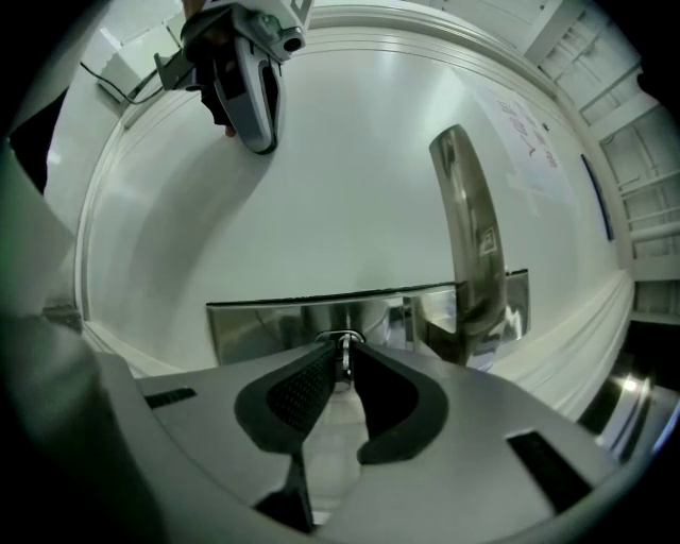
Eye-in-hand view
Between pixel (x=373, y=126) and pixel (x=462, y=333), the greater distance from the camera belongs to pixel (x=373, y=126).
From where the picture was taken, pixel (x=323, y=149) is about 134 millimetres away.
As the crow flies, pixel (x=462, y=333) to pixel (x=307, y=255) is 115 millimetres.
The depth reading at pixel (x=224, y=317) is 120 millimetres.
